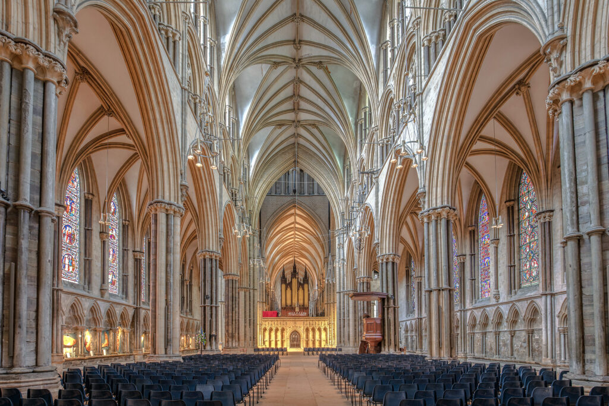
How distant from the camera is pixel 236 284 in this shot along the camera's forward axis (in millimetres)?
40562

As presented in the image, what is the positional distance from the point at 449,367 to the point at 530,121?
11947 millimetres

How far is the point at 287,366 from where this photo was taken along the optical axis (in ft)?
94.5

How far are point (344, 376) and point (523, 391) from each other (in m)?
7.51

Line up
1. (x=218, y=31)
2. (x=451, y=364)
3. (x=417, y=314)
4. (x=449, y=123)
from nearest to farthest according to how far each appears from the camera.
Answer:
1. (x=451, y=364)
2. (x=449, y=123)
3. (x=218, y=31)
4. (x=417, y=314)

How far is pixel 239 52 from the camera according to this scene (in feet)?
105

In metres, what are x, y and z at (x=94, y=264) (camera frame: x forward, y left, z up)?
(27.12, 10.30, -3.01)

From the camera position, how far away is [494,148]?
997 inches

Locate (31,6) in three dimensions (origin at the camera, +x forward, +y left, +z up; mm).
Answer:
(10172, 5035, 3616)

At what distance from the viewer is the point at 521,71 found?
1831 cm

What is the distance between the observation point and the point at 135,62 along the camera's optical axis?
18.1 m

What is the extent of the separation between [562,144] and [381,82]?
21.1m

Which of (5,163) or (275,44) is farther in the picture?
(275,44)

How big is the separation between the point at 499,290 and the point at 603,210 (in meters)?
18.7

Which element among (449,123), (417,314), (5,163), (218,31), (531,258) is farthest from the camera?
(417,314)

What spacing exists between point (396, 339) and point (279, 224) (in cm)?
3585

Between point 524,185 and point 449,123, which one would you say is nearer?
point 449,123

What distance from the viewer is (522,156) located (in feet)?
79.4

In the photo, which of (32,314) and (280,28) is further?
(280,28)

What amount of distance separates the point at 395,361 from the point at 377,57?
18578 millimetres

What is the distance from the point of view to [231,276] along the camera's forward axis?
39.6 meters

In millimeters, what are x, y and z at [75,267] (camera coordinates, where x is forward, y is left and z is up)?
(25719, 10680, -2992)

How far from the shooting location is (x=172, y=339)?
1947 cm
